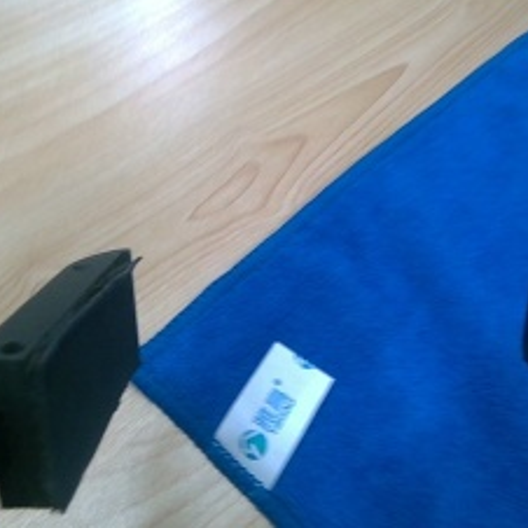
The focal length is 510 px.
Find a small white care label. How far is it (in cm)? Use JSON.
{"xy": [260, 433], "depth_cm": 14.7}
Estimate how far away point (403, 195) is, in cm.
19.8
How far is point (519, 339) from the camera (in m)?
0.17
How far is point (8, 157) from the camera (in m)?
0.19
